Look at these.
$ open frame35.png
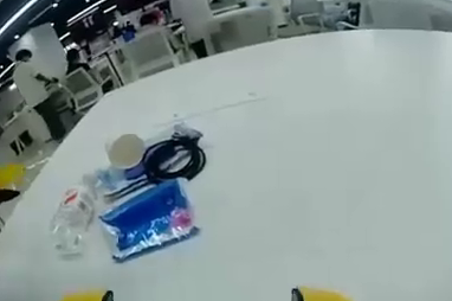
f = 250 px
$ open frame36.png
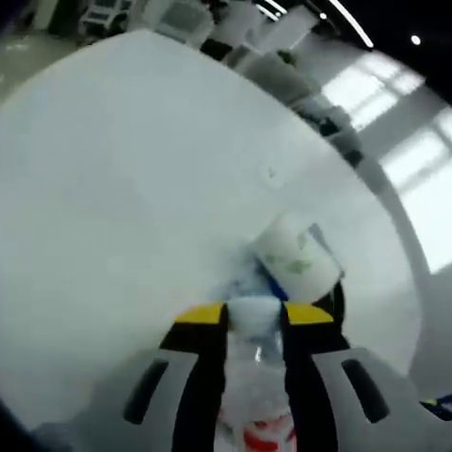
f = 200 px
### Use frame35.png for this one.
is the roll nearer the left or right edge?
left

